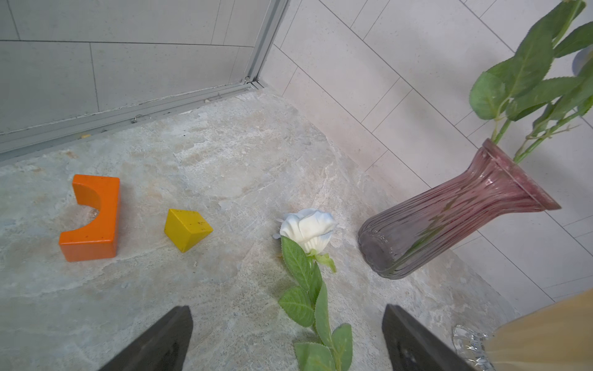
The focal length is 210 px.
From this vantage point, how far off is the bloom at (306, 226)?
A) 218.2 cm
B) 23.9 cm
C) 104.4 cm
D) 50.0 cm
B)
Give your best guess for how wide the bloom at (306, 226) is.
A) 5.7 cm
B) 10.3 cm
A)
